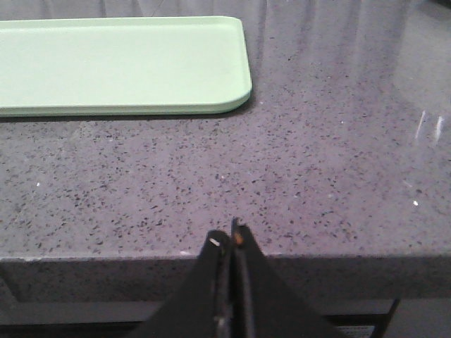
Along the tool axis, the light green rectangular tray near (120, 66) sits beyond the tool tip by 27.4 centimeters.
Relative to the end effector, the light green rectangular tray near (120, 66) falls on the left.
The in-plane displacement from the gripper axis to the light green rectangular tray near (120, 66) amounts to 11.2 centimeters to the left and 3.6 centimeters up.
